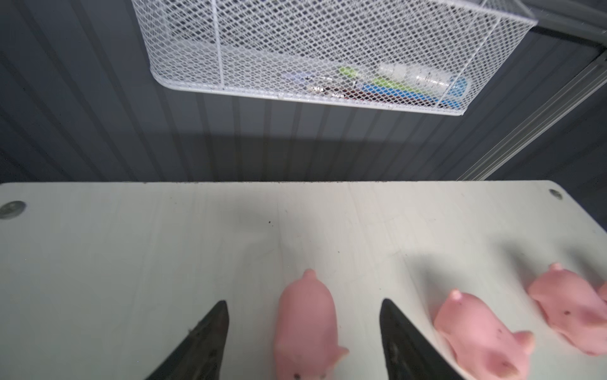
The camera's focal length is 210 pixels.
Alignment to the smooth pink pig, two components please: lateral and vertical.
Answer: 2 mm right / 7 mm down
